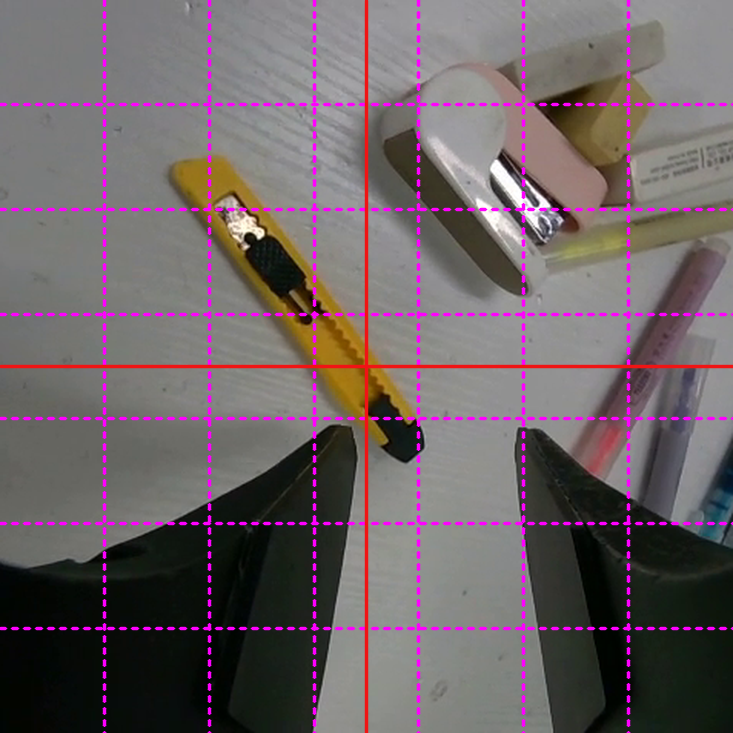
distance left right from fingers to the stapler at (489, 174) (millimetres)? right 15
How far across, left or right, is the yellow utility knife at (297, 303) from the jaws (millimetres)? left 38
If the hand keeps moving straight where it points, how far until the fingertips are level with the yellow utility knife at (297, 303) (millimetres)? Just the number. 38
